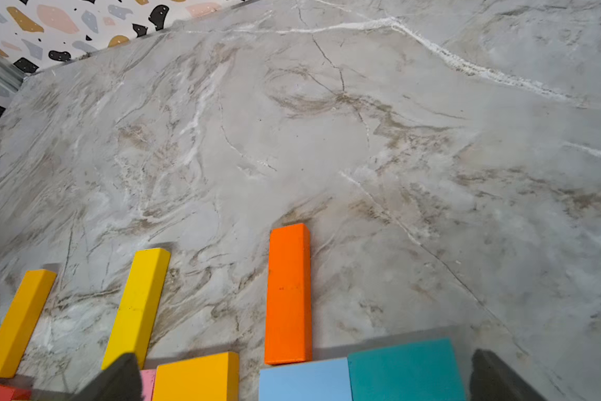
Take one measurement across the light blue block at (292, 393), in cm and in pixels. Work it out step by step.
Real span ≈ 5.8 cm
Edges: (259, 398), (350, 387)
Span in pixels = sqrt((350 - 259)^2 + (398 - 387)^2) = 92 px
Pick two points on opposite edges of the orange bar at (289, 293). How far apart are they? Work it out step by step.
Real span ≈ 3.1 cm
Edges: (267, 293), (310, 293)
Span in pixels = 310 - 267 = 43 px
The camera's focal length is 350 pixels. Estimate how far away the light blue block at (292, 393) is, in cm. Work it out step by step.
Depth = focal length * real span / span in pixels = 350 * 5.8 / 92 = 22.1 cm
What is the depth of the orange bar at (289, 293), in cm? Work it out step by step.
Depth = focal length * real span / span in pixels = 350 * 3.1 / 43 = 25.2 cm
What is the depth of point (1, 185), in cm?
50.6
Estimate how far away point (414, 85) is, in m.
0.312
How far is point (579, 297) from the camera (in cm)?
19.6
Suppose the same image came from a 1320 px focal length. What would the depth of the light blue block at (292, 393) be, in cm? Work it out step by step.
Depth = focal length * real span / span in pixels = 1320 * 5.8 / 92 = 83.2 cm
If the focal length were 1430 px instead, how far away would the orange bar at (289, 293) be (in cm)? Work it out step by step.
Depth = focal length * real span / span in pixels = 1430 * 3.1 / 43 = 103.1 cm
